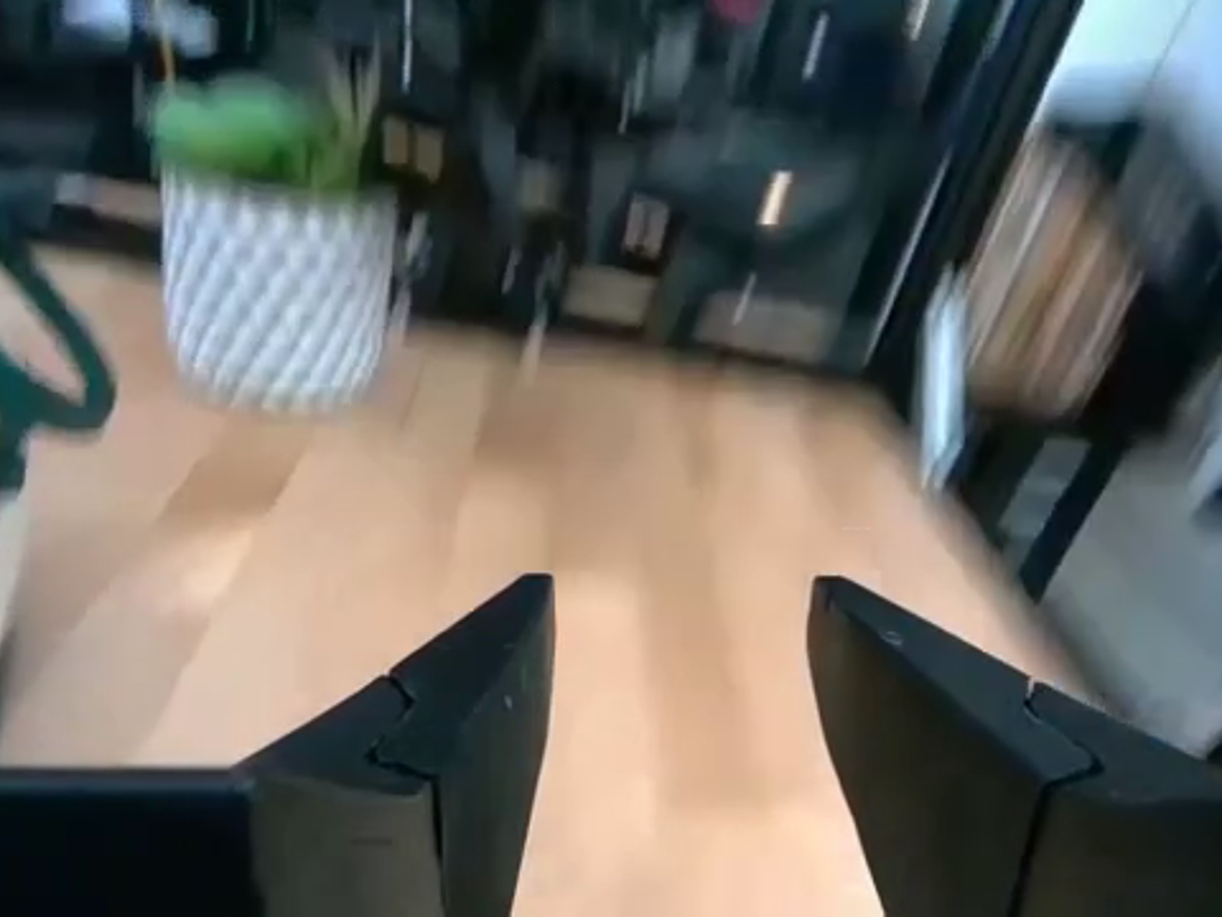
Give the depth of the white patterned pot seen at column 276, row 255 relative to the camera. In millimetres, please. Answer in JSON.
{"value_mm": 456}

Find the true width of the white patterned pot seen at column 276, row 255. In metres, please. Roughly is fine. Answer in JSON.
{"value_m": 0.13}

